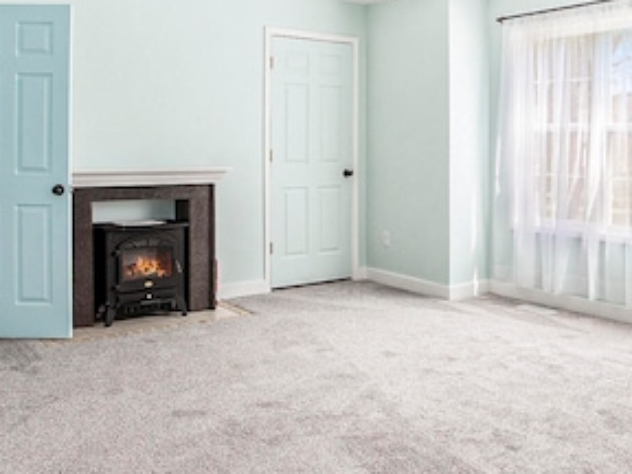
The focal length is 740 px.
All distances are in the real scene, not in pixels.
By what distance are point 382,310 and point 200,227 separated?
4.89ft

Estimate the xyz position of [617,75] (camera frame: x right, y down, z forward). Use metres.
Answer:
(2.11, -1.12, 4.91)

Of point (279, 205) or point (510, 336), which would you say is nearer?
point (510, 336)

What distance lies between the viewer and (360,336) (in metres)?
4.82

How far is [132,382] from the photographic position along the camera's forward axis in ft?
13.1

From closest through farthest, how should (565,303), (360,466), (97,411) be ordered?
(360,466)
(97,411)
(565,303)

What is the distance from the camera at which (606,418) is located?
3.33 meters

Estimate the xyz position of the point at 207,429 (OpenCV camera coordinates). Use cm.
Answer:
(-46, 82, 333)

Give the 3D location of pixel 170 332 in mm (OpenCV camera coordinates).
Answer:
(-945, 610, 5021)

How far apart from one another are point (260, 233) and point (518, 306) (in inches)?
85.6

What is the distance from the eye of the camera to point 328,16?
20.9 ft

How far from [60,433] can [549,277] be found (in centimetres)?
369

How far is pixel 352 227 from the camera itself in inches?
265

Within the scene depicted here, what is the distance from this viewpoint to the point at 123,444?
10.5 ft

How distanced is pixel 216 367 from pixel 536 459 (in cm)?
191

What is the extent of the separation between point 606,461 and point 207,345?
2545 millimetres

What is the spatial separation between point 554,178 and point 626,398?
7.42ft

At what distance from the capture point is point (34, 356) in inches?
178

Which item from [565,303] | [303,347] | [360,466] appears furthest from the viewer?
[565,303]

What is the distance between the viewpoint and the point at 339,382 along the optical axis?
12.8 feet

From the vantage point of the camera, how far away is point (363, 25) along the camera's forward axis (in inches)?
259

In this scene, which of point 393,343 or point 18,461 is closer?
point 18,461
